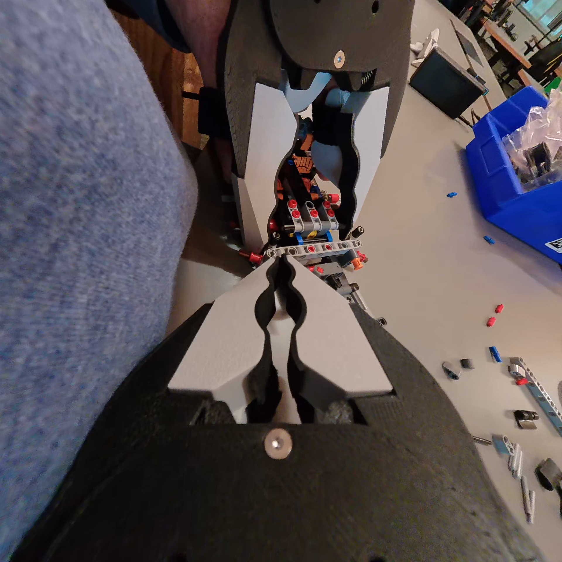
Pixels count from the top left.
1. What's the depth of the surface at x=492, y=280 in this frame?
30.2 centimeters.
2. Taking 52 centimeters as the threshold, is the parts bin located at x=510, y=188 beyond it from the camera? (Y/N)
N.
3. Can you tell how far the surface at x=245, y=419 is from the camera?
13.6 centimeters.
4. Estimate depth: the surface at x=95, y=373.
6.0 centimeters.
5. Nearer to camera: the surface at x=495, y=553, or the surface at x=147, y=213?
The surface at x=495, y=553.
